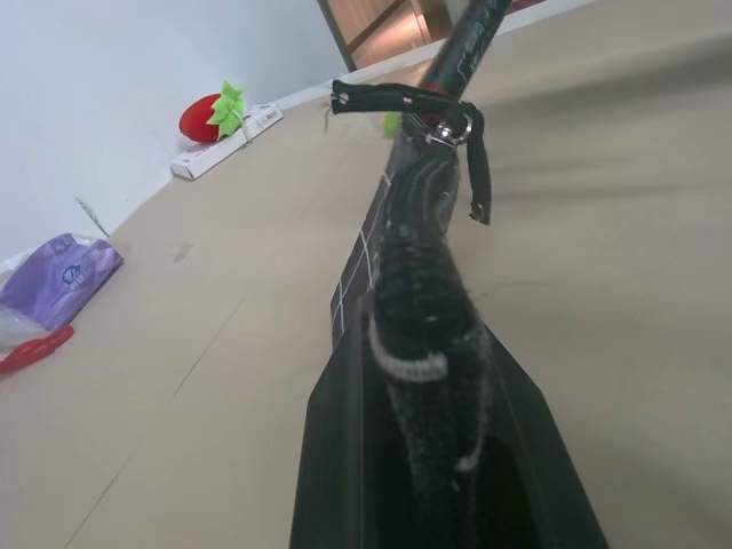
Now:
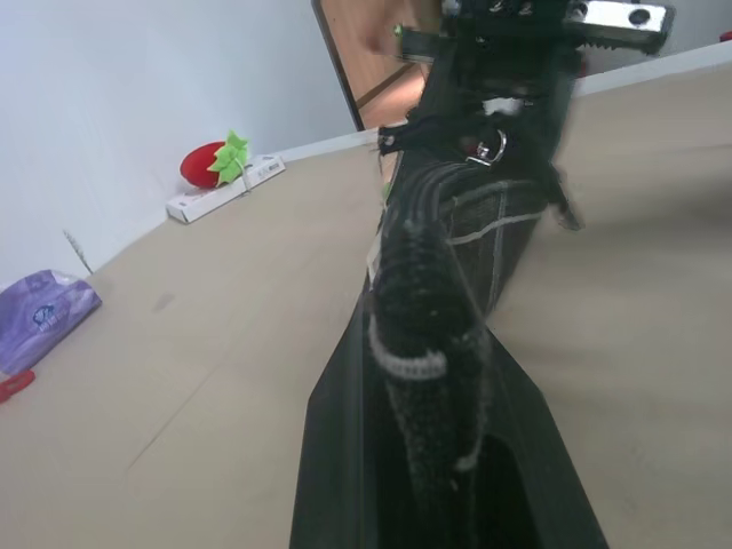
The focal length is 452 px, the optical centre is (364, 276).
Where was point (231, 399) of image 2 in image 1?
[256, 328]
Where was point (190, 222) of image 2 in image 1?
[195, 178]
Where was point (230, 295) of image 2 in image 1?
[243, 240]
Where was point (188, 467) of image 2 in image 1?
[224, 386]
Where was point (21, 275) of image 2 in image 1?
[44, 239]
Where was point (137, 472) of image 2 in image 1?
[181, 396]
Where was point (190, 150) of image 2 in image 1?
[187, 105]
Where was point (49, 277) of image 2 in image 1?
[70, 240]
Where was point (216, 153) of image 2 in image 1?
[213, 106]
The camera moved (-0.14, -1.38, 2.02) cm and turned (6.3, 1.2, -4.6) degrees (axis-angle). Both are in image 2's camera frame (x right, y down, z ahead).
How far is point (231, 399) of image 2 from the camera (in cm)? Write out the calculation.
Same point in image 1: (256, 328)
Lens distortion: small
Without the rotation = (256, 328) rotated by (-6.3, -1.2, 4.6) degrees = (238, 370)
Parallax in y = 370 - 399 = -29 px
Pixels from centre = 370 - 276 = 94 px
Depth = (focal length * move down - pixels from centre * move ahead) / parallax = (452 * (-1.38) - 94 * 2.02) / (-29) = (-623.76 - 189.88) / (-29) = -813.64 / (-29) = 28.1 cm
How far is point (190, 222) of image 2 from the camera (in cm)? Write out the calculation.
Same point in image 1: (195, 178)
Lens distortion: small
Without the rotation = (195, 178) rotated by (-6.3, -1.2, 4.6) degrees = (194, 215)
Parallax in y = 215 - 222 = -7 px, too small to triangulate
Depth by eye ~ 65.7 cm
